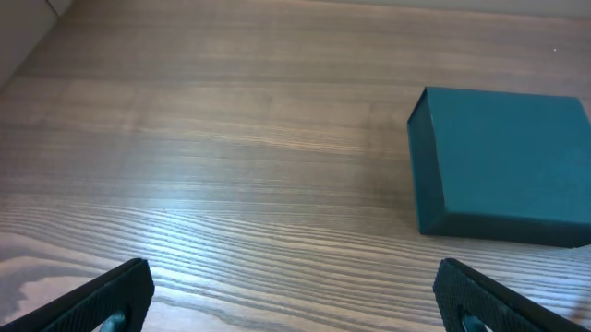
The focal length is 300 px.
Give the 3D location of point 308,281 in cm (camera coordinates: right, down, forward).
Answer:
(1.6, 13.7, 35.7)

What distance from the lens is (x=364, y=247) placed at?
1.237 feet

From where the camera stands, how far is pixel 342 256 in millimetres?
371

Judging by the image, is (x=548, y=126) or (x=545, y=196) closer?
(x=545, y=196)

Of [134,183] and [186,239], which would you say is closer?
[186,239]

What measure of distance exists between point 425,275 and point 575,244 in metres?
0.189

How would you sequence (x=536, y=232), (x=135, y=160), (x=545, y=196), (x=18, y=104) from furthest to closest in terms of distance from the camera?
(x=18, y=104)
(x=135, y=160)
(x=536, y=232)
(x=545, y=196)

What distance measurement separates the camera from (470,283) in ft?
0.254

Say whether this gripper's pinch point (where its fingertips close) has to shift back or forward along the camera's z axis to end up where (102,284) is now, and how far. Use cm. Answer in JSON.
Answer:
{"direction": "back", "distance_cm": 2.2}

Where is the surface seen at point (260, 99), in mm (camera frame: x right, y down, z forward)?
(-57, -113, 497)

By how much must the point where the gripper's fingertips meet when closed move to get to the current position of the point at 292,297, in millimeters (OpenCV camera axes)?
(-3, 119, 254)

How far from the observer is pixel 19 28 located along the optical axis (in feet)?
1.760

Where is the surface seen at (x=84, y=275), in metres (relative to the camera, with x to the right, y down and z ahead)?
(-0.257, 0.132, 0.361)

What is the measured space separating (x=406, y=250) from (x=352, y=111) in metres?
0.229

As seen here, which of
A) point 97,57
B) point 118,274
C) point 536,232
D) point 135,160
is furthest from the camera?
point 97,57

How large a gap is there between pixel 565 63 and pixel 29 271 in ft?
2.933

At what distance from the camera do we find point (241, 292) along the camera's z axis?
35.1cm

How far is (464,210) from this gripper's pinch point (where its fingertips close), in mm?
286

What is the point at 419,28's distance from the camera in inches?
23.08

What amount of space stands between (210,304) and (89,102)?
39.2 cm

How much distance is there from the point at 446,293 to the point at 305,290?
0.939 ft

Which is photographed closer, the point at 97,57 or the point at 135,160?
the point at 135,160

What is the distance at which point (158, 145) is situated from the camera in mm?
453

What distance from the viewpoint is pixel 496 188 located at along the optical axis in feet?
1.072

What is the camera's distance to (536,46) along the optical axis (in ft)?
1.840

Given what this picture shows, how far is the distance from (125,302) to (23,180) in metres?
0.487

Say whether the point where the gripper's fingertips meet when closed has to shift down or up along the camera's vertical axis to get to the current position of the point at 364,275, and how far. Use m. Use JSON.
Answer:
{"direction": "down", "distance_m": 0.097}
